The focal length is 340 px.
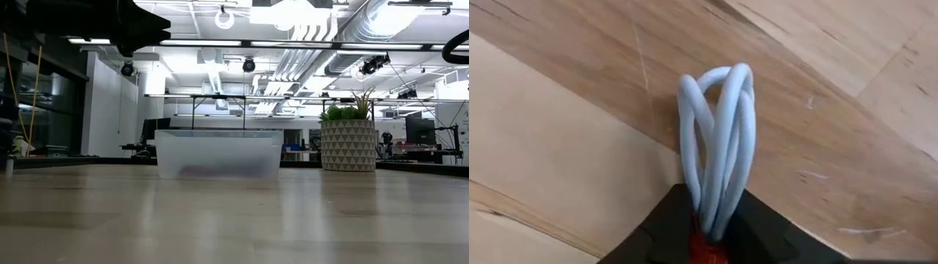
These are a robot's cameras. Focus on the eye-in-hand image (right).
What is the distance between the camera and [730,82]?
0.090 m

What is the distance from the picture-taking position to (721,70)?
100mm

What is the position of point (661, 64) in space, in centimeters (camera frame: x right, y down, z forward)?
(-1.3, -2.0, 10.1)

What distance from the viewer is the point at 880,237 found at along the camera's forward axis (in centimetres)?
13.1

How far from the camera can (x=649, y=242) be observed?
6.5 centimetres

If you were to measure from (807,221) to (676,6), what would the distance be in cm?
8.8

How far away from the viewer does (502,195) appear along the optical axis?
4.41 inches

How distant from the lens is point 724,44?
0.329 ft

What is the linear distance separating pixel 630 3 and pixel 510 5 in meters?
0.035

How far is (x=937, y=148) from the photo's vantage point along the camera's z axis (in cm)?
11.9

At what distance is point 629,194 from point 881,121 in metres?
0.088

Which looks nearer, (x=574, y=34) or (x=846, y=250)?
(x=574, y=34)

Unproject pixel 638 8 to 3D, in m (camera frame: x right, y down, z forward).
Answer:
(-0.019, -0.035, 0.095)

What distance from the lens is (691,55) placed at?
0.101 metres

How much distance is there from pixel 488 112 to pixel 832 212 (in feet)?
0.405

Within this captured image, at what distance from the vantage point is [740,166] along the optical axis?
3.54 inches

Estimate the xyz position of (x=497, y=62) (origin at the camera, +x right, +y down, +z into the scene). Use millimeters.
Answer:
(-63, -21, 96)

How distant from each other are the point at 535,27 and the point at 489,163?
0.049m

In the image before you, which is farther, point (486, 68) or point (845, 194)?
point (845, 194)

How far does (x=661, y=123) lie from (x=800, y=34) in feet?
0.162

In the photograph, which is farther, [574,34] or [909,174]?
[909,174]
